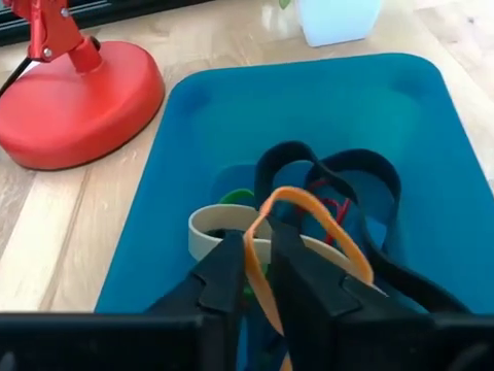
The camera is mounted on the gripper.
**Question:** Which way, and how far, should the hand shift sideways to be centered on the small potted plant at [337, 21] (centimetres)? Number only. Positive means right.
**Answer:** 8.2

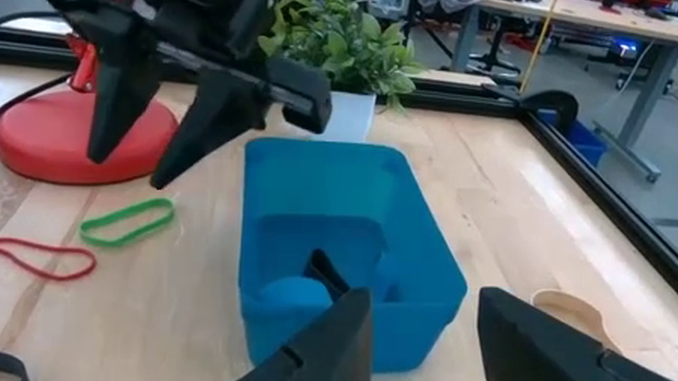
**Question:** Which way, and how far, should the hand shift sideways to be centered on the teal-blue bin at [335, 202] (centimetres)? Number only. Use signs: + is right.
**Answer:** -4.7

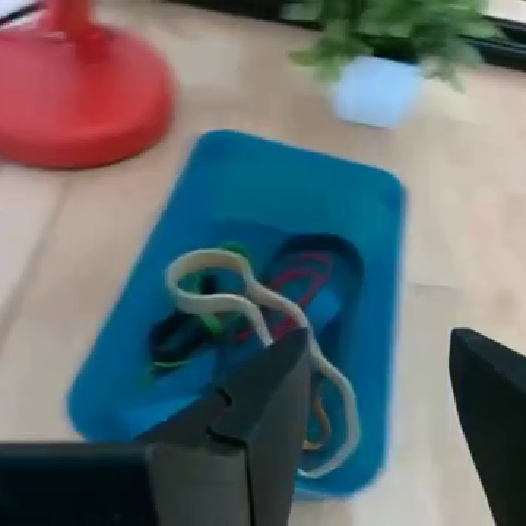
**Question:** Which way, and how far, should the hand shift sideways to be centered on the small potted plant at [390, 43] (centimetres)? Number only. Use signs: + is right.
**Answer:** 3.1

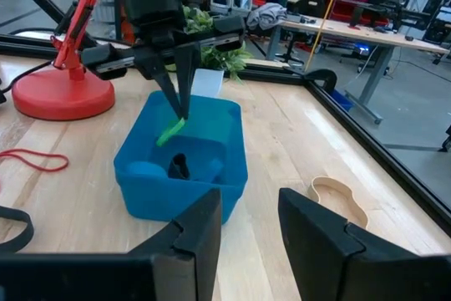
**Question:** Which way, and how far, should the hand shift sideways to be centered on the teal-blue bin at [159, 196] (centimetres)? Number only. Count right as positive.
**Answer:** -7.0

